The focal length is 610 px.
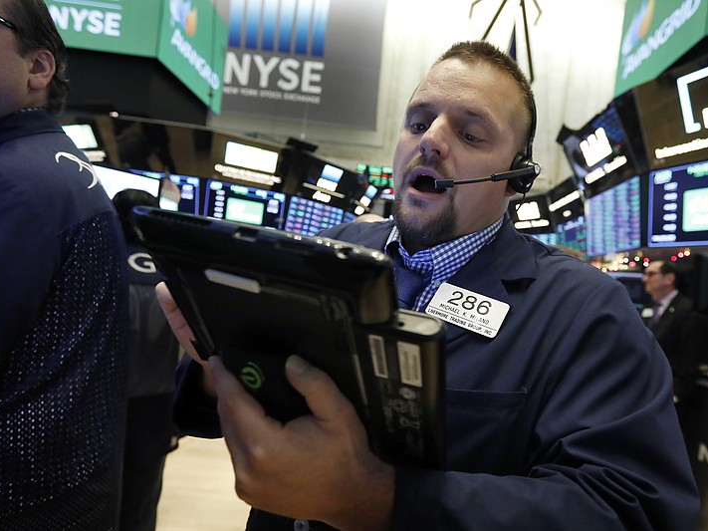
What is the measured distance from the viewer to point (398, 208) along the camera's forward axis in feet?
4.34

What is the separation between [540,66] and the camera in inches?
514

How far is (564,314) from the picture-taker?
3.55ft

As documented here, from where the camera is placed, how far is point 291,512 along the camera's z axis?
765mm

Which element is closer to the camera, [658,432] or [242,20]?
[658,432]

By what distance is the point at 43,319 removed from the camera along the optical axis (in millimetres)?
1254

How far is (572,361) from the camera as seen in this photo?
102 cm

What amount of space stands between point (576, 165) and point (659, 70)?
902mm

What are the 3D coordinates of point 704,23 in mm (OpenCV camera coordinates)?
(2157, -1489, 3761)

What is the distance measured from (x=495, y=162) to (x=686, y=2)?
371cm

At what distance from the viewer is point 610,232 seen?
177 inches

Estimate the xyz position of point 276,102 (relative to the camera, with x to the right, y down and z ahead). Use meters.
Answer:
(-1.63, -3.42, 12.85)

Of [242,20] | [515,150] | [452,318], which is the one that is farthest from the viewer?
[242,20]

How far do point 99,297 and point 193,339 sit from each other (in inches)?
23.3

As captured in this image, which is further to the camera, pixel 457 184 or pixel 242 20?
pixel 242 20

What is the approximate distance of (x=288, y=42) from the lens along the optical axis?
499 inches

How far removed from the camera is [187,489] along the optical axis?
4098mm

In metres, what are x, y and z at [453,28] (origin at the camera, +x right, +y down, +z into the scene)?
(2.16, -5.13, 13.26)

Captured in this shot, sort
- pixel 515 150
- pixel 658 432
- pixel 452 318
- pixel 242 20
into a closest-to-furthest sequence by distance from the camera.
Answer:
pixel 658 432 → pixel 452 318 → pixel 515 150 → pixel 242 20

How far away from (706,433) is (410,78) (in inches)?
452

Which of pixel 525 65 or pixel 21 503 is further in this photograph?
pixel 525 65

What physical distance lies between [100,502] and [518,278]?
1.03 metres

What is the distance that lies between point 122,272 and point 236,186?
495 cm
